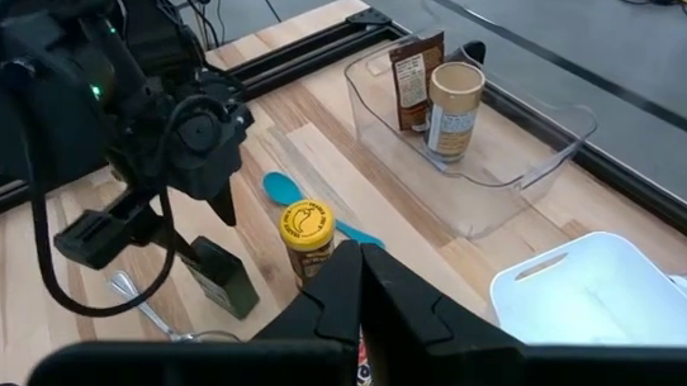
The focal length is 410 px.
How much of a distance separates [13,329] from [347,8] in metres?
0.729

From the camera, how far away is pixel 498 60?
2242 millimetres

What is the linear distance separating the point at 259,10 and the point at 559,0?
190.9 cm

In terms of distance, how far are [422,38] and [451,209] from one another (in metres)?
0.215

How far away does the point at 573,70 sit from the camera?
7.059 feet

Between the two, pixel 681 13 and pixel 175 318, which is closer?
pixel 175 318

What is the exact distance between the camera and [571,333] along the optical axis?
0.397 m

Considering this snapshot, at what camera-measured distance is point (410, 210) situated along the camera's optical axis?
49.9cm

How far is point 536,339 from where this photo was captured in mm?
394

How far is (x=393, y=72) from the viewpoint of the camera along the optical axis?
0.507 metres

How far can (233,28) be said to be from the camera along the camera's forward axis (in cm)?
258.7

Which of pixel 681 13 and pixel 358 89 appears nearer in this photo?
pixel 358 89

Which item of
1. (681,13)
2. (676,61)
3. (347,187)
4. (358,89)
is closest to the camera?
(347,187)

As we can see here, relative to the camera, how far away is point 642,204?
0.485 m

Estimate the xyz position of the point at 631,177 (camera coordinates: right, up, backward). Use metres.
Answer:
(0.336, 0.018, -0.495)

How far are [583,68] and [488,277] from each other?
2.150 m

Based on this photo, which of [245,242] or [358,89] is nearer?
[245,242]

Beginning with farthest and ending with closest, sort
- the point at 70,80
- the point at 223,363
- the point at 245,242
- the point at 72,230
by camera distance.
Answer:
the point at 245,242 → the point at 72,230 → the point at 70,80 → the point at 223,363

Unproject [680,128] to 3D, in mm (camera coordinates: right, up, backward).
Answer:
(1456, 281, -1844)

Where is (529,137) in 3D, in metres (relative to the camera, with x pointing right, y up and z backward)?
(0.249, 0.075, -0.565)

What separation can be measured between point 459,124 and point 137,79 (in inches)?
13.95

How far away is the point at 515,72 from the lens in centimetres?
216.1

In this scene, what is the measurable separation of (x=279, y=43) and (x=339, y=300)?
0.736m
